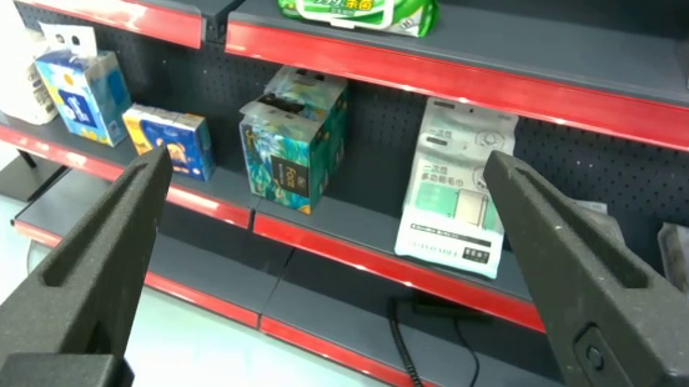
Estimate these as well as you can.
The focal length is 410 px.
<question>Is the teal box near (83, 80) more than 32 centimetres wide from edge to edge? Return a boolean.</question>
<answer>False</answer>
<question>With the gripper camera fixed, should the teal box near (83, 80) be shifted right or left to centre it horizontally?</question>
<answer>right</answer>
